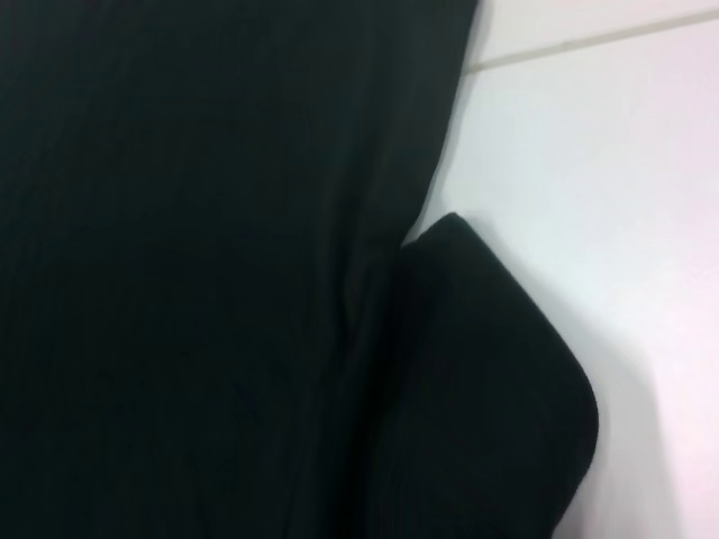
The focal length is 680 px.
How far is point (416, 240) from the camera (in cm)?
28.5
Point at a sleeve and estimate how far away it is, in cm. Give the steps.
Position in the image: (494, 383)
Opposite edges: (383, 371), (597, 414)
Size in the image = √((597 - 383)² + (414 - 371)²) = 218 px
Real size ≈ 7.8 cm
Distance = focal length × real size / size in the image = 680 × 7.8 / 218 = 24.3 cm
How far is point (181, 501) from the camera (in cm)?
26.5
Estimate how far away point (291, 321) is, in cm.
28.4
